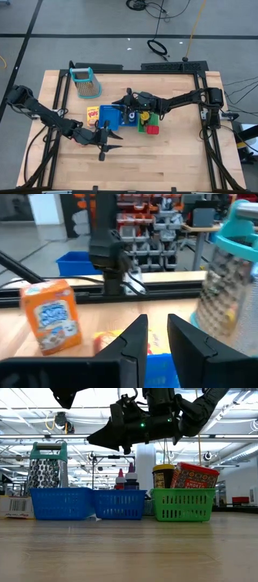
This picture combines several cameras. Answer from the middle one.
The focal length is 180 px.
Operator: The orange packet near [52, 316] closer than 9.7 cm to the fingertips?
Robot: no
